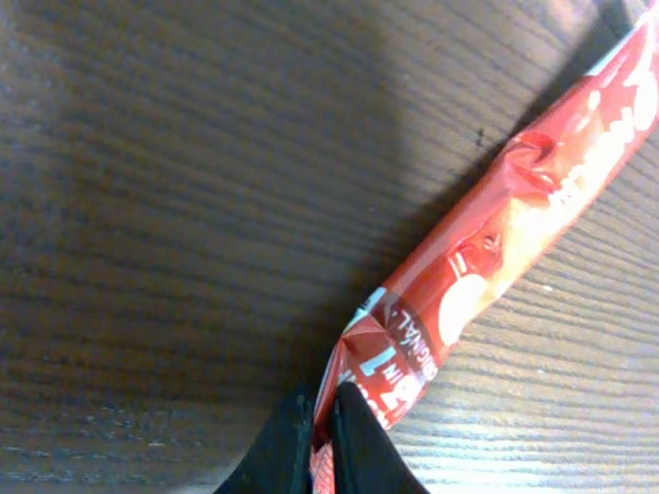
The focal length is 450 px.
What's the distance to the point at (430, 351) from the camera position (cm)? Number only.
11.4

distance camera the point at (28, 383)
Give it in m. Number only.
0.078

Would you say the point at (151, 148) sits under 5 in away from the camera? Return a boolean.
True

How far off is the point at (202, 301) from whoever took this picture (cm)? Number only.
9.3

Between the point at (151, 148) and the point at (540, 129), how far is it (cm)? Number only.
11.1

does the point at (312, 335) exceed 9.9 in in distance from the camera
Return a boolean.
False

